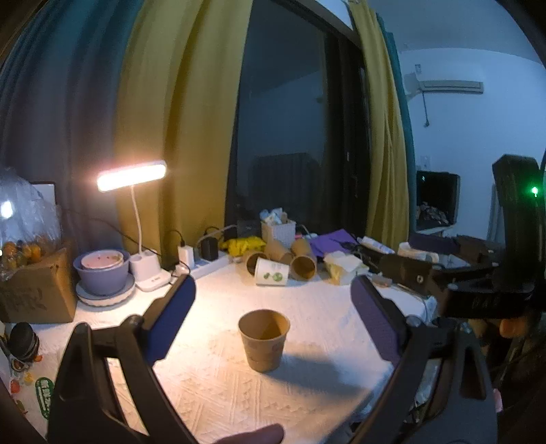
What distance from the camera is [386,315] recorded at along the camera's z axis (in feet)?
0.247

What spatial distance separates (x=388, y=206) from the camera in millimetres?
1106

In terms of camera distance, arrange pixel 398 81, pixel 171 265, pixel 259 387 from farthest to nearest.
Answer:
pixel 398 81 > pixel 171 265 > pixel 259 387

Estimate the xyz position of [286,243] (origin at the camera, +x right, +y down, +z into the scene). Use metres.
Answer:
(0.052, 0.076, 0.723)

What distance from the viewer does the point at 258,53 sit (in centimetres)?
73.6

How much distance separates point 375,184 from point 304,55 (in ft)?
2.922

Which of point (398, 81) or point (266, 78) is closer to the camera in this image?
point (266, 78)

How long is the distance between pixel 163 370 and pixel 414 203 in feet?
4.498

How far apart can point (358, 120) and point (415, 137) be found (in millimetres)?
1117

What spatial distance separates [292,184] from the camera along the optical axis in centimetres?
103.5

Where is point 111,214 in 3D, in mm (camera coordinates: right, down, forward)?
(-421, -18, 429)

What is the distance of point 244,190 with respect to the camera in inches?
31.69

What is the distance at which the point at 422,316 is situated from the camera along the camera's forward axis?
1.120ft

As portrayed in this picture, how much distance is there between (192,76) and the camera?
0.459 metres

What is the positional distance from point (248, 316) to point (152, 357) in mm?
234

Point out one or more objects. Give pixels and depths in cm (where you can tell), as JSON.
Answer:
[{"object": "white table cloth", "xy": [221, 382], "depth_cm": 22.6}, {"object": "brown paper cup", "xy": [264, 339]}]

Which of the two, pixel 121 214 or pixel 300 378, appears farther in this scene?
pixel 121 214

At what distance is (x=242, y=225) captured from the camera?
79.6 centimetres
